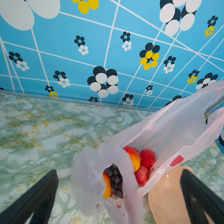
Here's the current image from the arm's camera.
How far must the jaws travel forward to reach the level of the bumpy red fruit at (147, 157)?
Answer: Around 28.1 centimetres
Is the bumpy red fruit at (147, 157) right of the gripper or left of it?
Answer: Right
